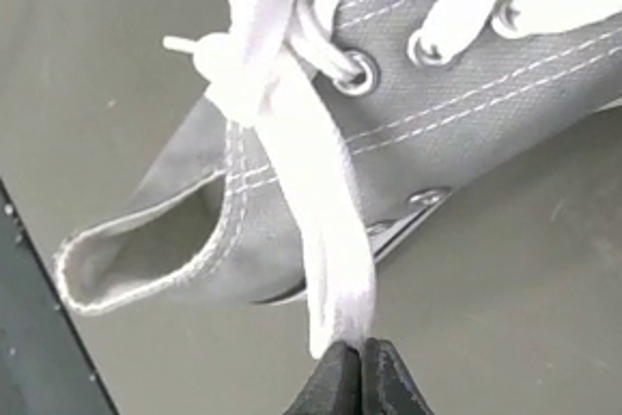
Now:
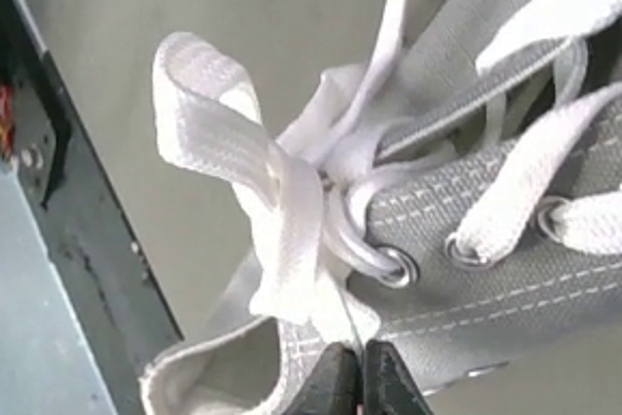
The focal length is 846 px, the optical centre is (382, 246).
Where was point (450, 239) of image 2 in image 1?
[415, 37]
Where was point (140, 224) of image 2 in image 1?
[15, 186]
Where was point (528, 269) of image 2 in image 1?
[484, 66]
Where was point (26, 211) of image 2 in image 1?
out of view
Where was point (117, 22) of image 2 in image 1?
out of view
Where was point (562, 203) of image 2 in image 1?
out of view
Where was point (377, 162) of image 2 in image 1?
out of view
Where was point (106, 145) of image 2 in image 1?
out of view
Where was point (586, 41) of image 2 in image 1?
out of view
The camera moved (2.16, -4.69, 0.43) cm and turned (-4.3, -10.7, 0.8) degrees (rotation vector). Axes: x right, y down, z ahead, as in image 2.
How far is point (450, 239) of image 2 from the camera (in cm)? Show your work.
In image 1: (415, 37)
Lens distortion: small
Corrected for the turn = (415, 37) rotated by (4.3, 10.7, -0.8) degrees = (575, -40)
Parallax in y = -40 - 239 = -279 px
Pixels from centre = -40 - 246 = -286 px
Depth = (focal length * move down - pixels from centre * move ahead) / parallax = (846 * (-4.69) - (-286) * 0.43) / (-279) = (-3967.74 - (-122.98)) / (-279) = -3844.76 / (-279) = 13.8 cm
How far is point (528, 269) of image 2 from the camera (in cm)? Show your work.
In image 1: (484, 66)
Lens distortion: small
Corrected for the turn = (484, 66) rotated by (4.3, 10.7, -0.8) degrees = (651, -13)
Parallax in y = -13 - 269 = -282 px
Pixels from centre = -13 - 246 = -259 px
Depth = (focal length * move down - pixels from centre * move ahead) / parallax = (846 * (-4.69) - (-259) * 0.43) / (-282) = (-3967.74 - (-111.37)) / (-282) = -3856.37 / (-282) = 13.7 cm
